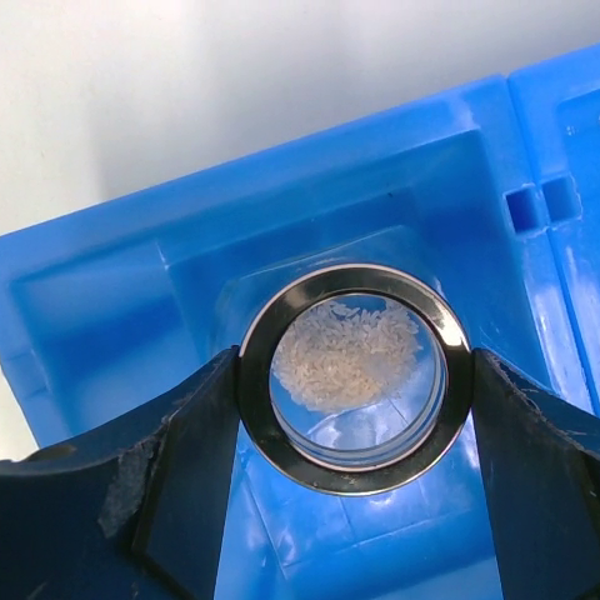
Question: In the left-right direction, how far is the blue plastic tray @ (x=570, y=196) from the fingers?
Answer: right: 5.8 cm

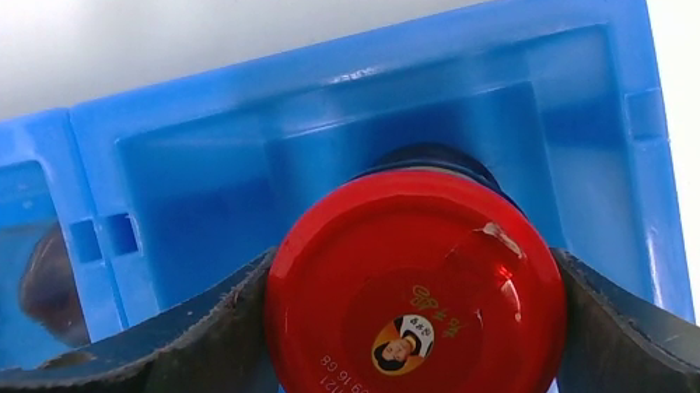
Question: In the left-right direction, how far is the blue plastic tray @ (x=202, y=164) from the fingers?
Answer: left: 7.5 cm

